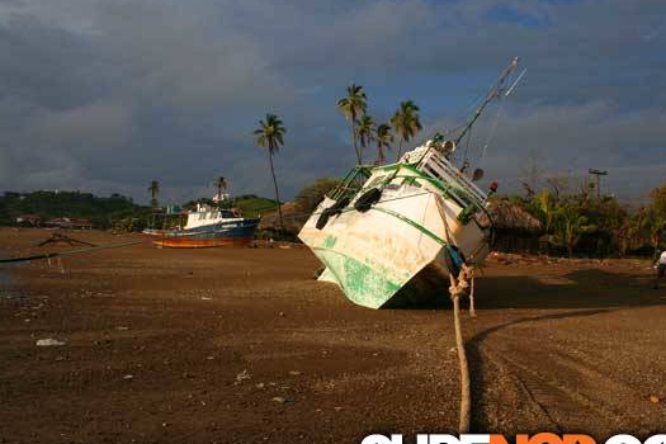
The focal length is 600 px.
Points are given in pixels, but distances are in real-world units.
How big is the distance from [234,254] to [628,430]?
27.2 metres

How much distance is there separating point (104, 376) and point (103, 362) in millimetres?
700

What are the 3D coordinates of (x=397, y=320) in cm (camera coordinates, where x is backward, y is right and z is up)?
(-1171, 126, -192)

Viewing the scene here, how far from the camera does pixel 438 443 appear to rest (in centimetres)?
509

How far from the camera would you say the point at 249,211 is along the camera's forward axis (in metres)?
68.0

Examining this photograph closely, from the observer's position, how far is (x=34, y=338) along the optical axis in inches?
354

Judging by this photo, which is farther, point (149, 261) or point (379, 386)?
point (149, 261)

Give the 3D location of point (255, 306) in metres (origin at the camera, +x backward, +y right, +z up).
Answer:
(-12.94, -1.66, -1.81)

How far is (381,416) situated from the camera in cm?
583

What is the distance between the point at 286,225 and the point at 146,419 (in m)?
42.0

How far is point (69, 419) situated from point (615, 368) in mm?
6870

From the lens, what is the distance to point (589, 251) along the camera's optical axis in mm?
38597

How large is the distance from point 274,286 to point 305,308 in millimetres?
4384

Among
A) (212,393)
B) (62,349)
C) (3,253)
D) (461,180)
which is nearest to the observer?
(212,393)

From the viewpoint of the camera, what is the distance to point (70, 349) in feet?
27.2

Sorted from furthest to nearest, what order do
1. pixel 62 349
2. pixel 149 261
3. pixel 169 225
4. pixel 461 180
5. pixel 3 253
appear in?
pixel 169 225 → pixel 3 253 → pixel 149 261 → pixel 461 180 → pixel 62 349

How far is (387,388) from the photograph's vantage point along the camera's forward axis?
6.75 meters

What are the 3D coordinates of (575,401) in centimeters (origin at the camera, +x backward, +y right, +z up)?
(-655, 266, -197)

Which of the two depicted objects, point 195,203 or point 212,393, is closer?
point 212,393

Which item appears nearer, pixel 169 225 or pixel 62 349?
pixel 62 349

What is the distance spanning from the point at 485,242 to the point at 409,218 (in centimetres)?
236

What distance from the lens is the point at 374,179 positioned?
14768 millimetres

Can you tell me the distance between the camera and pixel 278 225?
47.4 metres
